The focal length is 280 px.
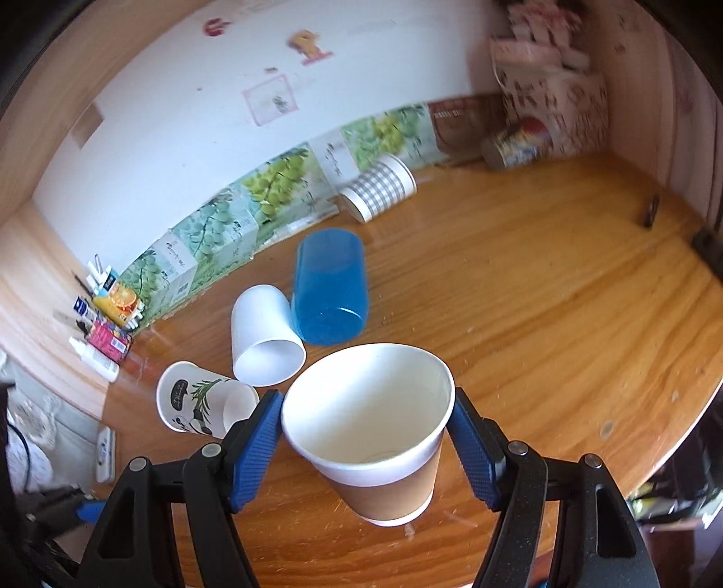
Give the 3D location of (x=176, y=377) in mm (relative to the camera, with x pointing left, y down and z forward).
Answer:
(170, 53, 205)

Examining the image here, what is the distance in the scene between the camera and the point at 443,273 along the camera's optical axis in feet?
0.857

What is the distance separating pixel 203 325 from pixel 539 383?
0.404m

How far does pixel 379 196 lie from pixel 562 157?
341 millimetres

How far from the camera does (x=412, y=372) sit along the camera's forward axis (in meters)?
0.120

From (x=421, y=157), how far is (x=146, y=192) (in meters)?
0.510

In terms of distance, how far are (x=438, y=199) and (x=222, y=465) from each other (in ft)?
1.207

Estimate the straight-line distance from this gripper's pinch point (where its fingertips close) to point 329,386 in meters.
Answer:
0.019

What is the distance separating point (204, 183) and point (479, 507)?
55.8cm

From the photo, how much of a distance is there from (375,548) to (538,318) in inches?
8.43

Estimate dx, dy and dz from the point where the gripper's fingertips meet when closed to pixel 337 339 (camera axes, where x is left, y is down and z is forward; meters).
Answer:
(0.025, -0.019, 0.108)

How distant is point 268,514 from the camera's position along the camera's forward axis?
0.173 meters

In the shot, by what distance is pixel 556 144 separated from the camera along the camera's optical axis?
287 mm

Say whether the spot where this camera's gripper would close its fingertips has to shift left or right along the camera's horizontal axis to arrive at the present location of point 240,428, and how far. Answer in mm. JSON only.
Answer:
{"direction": "left", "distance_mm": 45}

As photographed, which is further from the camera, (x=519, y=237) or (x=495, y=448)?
(x=519, y=237)

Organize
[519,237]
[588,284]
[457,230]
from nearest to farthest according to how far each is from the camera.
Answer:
[588,284] < [519,237] < [457,230]

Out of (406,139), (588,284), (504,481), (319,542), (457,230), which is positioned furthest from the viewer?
(406,139)

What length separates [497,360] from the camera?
0.193 metres

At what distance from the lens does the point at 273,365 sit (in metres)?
0.237

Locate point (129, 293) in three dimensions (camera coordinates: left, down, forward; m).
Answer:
(0.494, -0.053, 0.423)

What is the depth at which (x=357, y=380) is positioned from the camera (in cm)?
12.8

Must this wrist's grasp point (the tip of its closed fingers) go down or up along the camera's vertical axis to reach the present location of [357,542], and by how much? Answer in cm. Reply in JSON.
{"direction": "down", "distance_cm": 11.6}

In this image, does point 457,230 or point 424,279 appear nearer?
point 424,279

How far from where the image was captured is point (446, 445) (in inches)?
6.72

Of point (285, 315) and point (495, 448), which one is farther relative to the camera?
point (285, 315)

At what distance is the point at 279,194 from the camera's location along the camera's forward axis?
1.454 ft

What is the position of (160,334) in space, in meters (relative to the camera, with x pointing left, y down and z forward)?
(0.365, 0.027, 0.396)
